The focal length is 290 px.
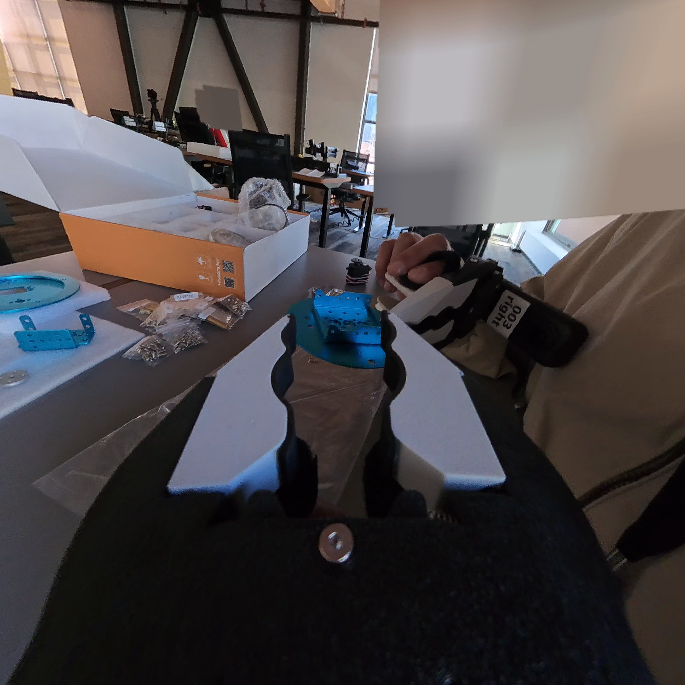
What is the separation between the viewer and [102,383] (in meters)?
0.28

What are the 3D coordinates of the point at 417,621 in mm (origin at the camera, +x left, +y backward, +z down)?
(-11, -41, 40)

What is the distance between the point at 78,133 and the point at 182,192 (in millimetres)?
285

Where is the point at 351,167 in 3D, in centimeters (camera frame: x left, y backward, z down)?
(-14.0, -426.4, -260.2)

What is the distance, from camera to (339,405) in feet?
0.98

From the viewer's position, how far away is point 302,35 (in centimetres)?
498.2

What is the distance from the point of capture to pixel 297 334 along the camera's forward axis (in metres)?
0.16

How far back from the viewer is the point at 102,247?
43.6cm

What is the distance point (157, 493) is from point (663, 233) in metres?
0.35

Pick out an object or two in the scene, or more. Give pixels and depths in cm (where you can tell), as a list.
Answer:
- open orange-and-white cardboard box (178, 255): 42.1 cm
- teal ring plate (33, 291)
- clear plastic sheet (333, 396)
- round teal plate (333, 355): 15.5 cm
- grey worktop (223, 346): 35.2 cm
- small black servo motor (358, 270): 55.6 cm

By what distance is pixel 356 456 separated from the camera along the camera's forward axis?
0.831 feet

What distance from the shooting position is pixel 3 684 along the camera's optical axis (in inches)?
5.09

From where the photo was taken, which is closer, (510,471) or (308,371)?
(510,471)

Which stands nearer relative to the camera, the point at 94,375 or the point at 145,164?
the point at 94,375

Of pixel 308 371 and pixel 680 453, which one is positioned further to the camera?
pixel 308 371

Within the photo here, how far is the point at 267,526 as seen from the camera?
5.2cm

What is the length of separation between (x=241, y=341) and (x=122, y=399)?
0.452 feet

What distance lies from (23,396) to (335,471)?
277 mm
